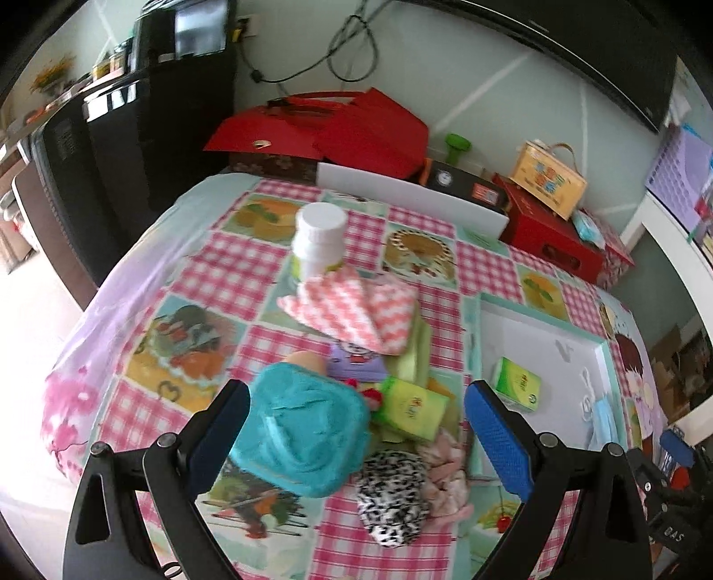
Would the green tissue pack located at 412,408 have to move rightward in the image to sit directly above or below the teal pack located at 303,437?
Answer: no
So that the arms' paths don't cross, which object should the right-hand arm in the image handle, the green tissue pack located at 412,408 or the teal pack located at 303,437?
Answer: the green tissue pack
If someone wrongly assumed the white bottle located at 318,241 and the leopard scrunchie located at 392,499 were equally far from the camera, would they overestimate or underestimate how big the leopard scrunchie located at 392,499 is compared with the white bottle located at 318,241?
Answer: overestimate
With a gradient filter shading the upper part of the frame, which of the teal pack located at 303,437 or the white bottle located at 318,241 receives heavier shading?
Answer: the white bottle
